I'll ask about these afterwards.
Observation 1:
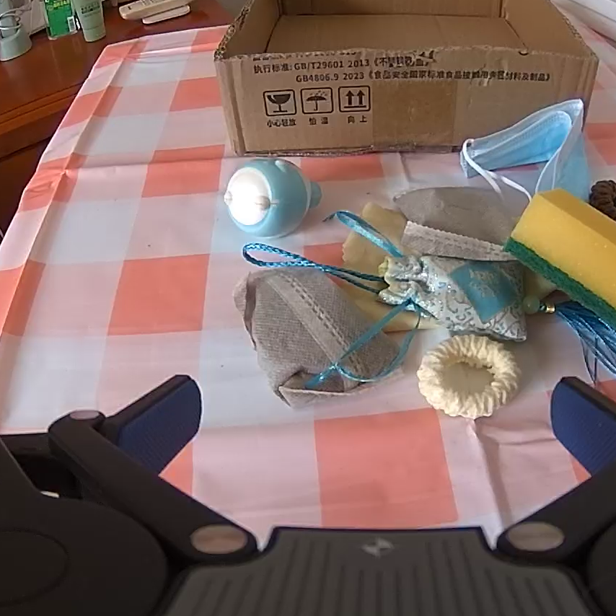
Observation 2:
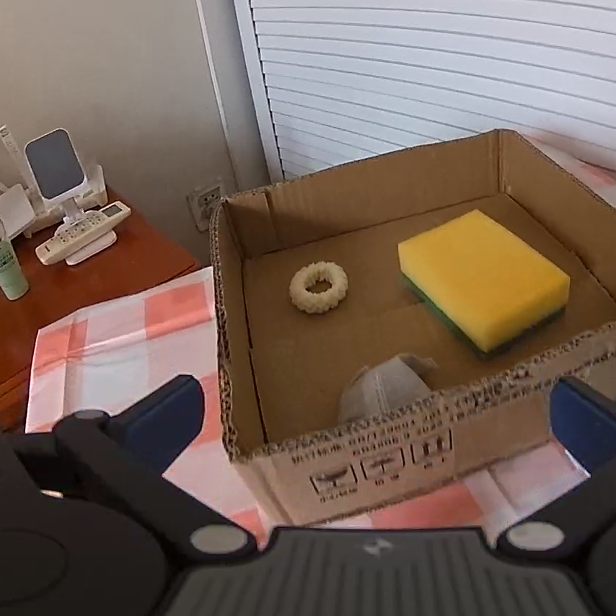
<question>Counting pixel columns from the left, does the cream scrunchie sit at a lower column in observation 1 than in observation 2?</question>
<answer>no</answer>
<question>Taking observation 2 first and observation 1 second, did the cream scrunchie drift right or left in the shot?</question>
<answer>right</answer>
